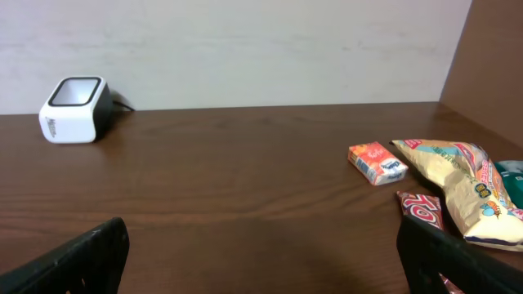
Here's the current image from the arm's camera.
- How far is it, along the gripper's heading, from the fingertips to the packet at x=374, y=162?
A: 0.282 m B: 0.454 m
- A
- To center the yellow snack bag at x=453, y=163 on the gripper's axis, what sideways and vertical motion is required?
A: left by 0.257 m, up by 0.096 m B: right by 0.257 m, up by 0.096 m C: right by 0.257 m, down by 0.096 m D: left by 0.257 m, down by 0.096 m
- C
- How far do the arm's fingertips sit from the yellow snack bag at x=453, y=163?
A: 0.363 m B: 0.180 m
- A
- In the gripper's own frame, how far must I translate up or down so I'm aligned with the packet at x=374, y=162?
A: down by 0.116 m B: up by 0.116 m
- A
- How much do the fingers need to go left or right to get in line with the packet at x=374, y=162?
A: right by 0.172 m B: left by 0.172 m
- A
